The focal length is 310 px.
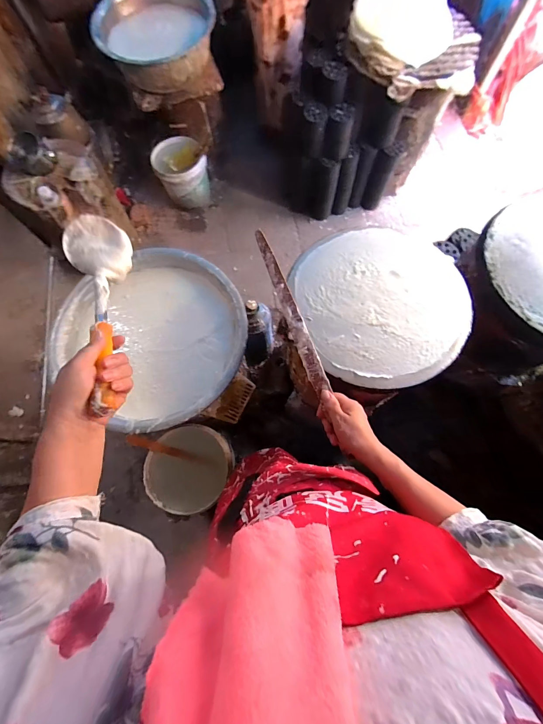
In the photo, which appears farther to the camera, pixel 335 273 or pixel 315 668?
pixel 335 273

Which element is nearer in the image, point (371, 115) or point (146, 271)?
point (146, 271)

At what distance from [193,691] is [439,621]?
15.5 cm

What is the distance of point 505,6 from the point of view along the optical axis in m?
1.424

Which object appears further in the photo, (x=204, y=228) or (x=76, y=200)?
(x=204, y=228)

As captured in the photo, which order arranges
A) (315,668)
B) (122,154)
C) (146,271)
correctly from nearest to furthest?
(315,668) < (146,271) < (122,154)

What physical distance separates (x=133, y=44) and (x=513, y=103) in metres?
2.033

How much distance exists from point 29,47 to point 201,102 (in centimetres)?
98.3

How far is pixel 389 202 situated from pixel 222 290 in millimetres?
1351

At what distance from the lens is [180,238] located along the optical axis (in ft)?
5.565

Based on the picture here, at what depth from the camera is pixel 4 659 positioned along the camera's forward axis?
0.234 meters

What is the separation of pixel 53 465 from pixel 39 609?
12.3 cm

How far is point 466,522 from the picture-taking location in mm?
372

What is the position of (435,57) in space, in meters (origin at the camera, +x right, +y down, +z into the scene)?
(0.579, -1.072, 1.079)

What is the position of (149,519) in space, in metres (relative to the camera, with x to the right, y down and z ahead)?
(-0.521, 0.677, 1.313)

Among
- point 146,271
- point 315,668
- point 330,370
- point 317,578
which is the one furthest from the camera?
point 146,271

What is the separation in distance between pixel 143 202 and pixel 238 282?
0.756m

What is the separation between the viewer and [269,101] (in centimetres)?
157.8

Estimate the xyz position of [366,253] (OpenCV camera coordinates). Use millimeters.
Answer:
(206, -235, 665)

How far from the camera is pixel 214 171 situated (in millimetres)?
1962

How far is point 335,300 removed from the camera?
63.8 centimetres

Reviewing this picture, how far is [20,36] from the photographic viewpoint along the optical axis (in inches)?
60.21

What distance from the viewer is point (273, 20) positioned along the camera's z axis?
126.8 centimetres
